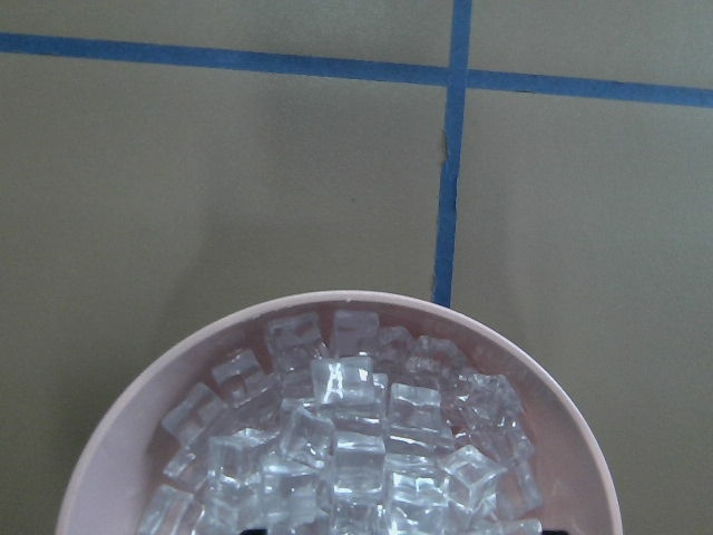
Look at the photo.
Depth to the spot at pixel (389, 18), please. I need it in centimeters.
around 27.4 centimeters

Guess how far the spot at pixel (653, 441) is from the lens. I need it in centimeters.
around 29.1 centimeters

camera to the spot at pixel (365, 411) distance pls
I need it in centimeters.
around 21.7 centimeters

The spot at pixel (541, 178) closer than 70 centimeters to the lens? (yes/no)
yes

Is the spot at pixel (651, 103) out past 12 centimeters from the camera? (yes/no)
yes

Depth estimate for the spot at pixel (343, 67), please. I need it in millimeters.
around 274 millimeters

